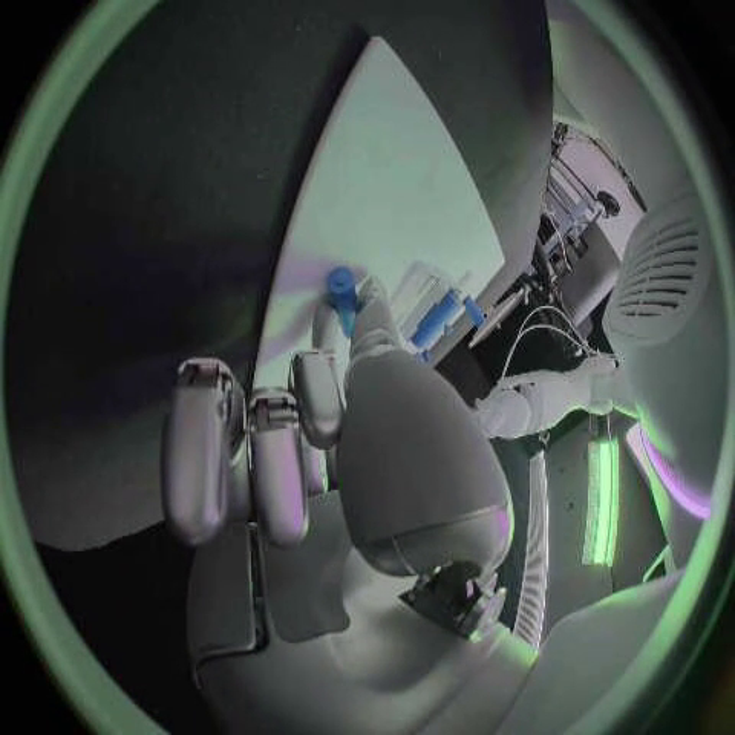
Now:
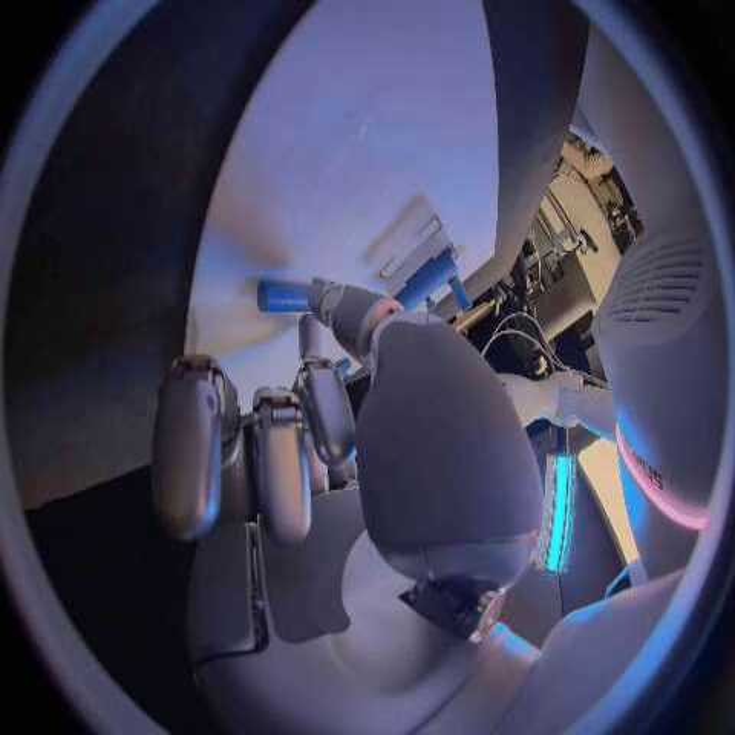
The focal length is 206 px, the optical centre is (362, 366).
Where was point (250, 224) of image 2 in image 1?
[291, 333]
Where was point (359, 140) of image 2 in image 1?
[357, 258]
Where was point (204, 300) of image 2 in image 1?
[264, 382]
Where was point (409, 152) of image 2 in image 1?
[398, 243]
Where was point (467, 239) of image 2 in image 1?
[472, 266]
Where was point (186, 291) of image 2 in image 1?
[251, 380]
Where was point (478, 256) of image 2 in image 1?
[487, 272]
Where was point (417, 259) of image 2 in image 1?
[423, 309]
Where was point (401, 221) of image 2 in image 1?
[405, 285]
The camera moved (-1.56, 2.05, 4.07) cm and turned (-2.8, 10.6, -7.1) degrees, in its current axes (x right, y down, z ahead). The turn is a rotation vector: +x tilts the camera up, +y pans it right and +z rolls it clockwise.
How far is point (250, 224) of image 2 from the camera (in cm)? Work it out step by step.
Match in image 1: (291, 333)
Lens distortion: too large to triangulate
Estimated depth ≈ 7.5 cm
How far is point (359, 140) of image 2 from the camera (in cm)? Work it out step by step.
Match in image 1: (357, 258)
Lens distortion: too large to triangulate
Estimated depth ≈ 6.8 cm
